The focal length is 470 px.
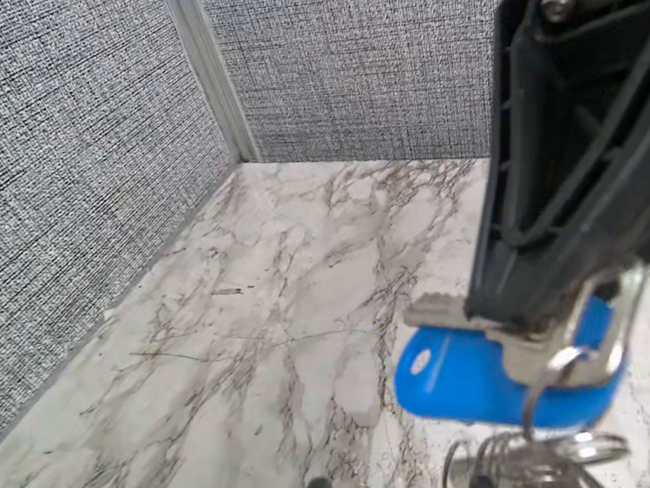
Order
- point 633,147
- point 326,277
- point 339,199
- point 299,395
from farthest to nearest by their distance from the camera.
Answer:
1. point 339,199
2. point 326,277
3. point 299,395
4. point 633,147

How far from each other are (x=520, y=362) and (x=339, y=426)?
0.389 m

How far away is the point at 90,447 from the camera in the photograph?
51.1 cm

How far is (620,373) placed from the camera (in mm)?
63

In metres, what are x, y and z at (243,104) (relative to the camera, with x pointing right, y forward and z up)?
(-0.141, 0.892, 0.240)

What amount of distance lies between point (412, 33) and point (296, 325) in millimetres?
437

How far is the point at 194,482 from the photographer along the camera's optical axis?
1.462ft

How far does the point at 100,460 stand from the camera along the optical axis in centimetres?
49.5

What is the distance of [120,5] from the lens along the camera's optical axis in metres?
0.715

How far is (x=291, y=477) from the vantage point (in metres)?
0.418

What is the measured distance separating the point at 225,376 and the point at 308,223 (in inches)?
9.54

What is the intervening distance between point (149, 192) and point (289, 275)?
0.950 feet

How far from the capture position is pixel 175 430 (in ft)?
1.619

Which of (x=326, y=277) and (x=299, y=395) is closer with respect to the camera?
(x=299, y=395)

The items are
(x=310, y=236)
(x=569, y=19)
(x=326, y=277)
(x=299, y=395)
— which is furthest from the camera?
(x=310, y=236)

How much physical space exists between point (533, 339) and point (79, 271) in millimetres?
693

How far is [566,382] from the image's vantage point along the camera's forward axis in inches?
2.65

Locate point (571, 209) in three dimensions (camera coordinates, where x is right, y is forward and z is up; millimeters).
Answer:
(44, 79, 6)

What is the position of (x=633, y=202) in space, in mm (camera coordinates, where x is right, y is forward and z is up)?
(51, 71, 6)

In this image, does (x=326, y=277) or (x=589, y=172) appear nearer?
(x=589, y=172)

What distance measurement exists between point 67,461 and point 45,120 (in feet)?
1.228

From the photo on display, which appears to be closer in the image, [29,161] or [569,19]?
[569,19]

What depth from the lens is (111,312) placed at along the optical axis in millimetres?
673
